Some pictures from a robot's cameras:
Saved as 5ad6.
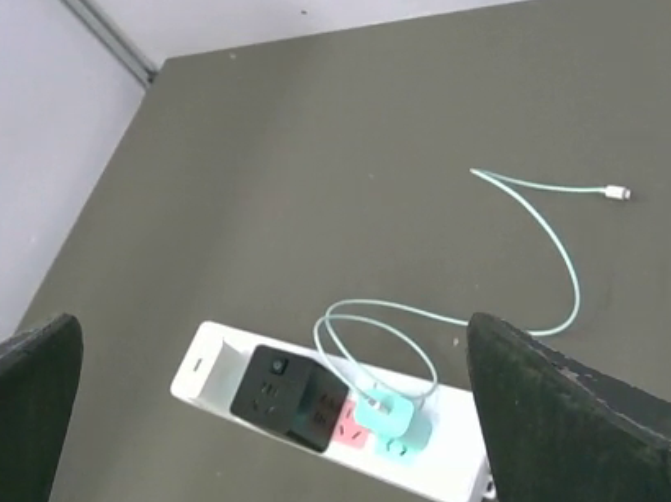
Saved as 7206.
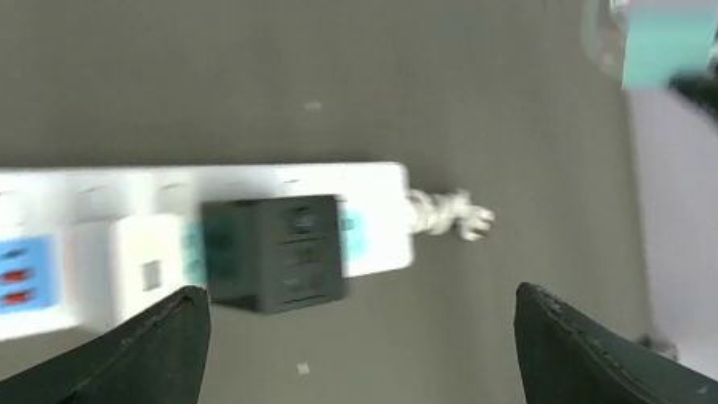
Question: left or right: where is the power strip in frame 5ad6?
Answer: right

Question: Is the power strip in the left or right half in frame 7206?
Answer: left

